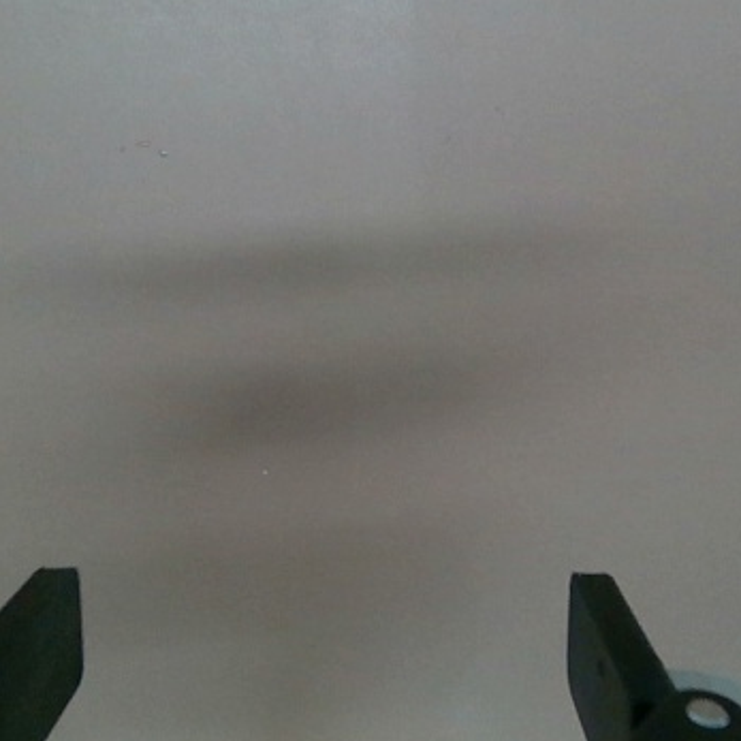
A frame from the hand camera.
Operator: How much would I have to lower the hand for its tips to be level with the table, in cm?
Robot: 36.1
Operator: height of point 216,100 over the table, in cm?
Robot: 0.0
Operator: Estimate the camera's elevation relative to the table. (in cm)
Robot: 50.8
